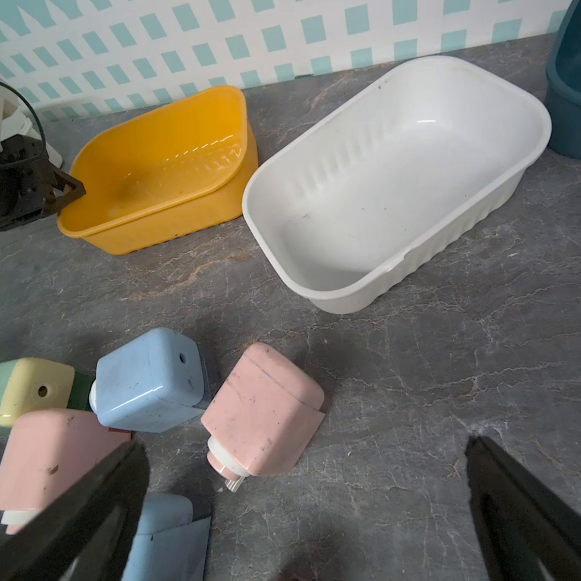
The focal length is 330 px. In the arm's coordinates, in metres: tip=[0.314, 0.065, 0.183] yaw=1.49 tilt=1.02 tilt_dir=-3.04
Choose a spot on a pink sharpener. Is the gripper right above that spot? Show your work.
Pink sharpener: pixel (262, 408)
Spot straight below the gripper: (369, 479)
Offset right in the image: about -0.055 m
Offset up in the image: about 0.035 m
Image right, in the arm's axes = (cos(yaw), sin(yaw)) = (cos(1.49), sin(1.49)) = (0.081, 0.997)
Image up, in the arm's axes = (-sin(yaw), cos(yaw)) = (-0.997, 0.081)
Move = offset right * image right + offset up * image up = -0.055 * (0.081, 0.997) + 0.035 * (-0.997, 0.081) = (-0.039, -0.052) m
Target = tip + move = (0.314, 0.065) + (-0.039, -0.052) = (0.275, 0.013) m
Distance to move = sqrt((-0.039)^2 + (-0.052)^2) = 0.065 m
Lined up (within 0.02 m)? 0.065 >= 0.02, so no
